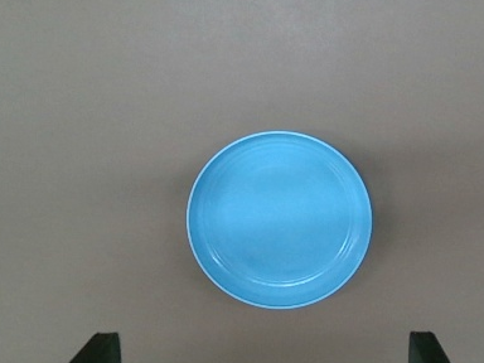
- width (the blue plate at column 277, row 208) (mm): 197
